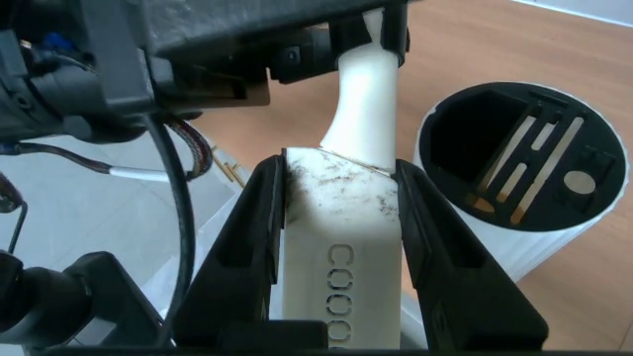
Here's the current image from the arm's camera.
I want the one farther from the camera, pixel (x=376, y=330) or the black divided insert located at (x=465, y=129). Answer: The black divided insert located at (x=465, y=129).
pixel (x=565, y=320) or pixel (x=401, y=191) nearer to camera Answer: Pixel (x=401, y=191).
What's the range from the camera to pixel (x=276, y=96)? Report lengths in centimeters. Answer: Approx. 64.8 centimeters.
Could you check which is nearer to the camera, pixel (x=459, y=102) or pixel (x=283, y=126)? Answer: Pixel (x=459, y=102).
